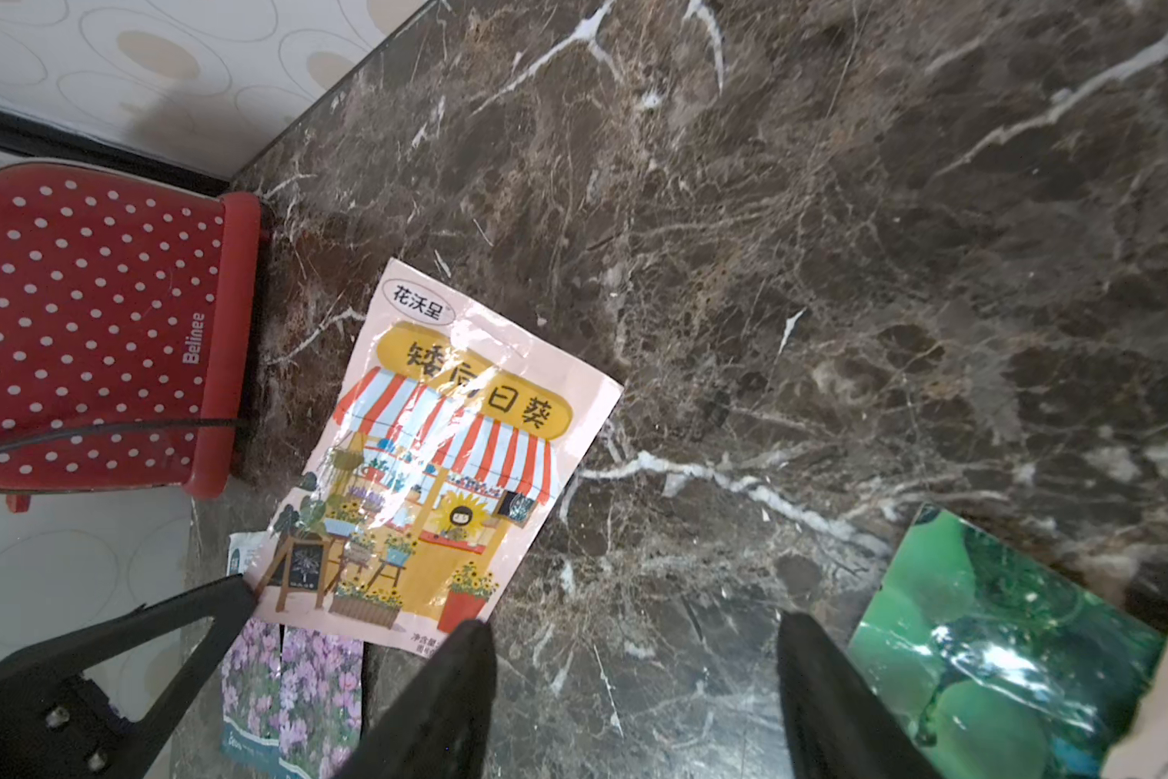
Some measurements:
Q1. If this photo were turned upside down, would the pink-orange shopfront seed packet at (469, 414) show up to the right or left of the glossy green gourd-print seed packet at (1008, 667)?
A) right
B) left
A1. A

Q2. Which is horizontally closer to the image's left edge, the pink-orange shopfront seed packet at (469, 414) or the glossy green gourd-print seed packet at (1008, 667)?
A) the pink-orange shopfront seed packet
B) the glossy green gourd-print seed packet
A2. A

